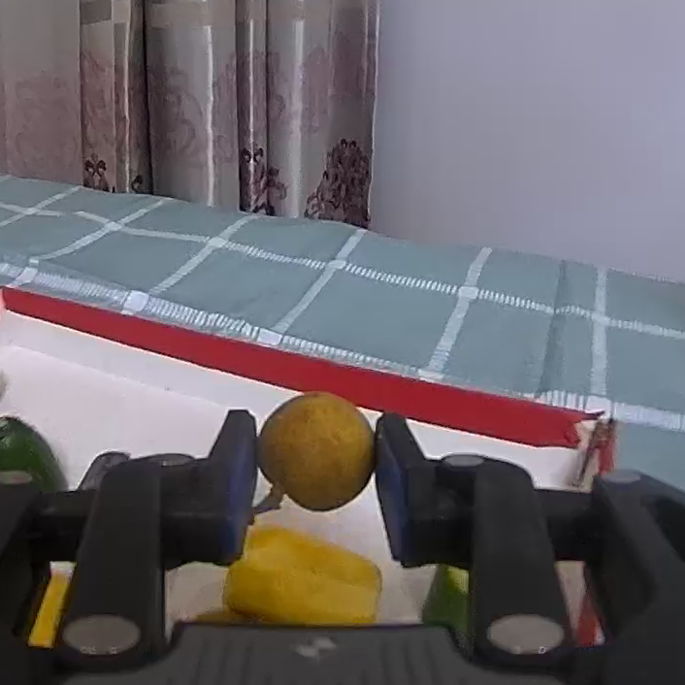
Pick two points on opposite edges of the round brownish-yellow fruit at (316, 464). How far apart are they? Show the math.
Physical span ≈ 2.3 cm
Edges: (316, 392), (316, 511)
Span in the image = 511 - 392 = 119 px
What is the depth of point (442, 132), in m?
1.22
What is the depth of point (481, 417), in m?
0.30
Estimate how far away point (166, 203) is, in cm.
59.8
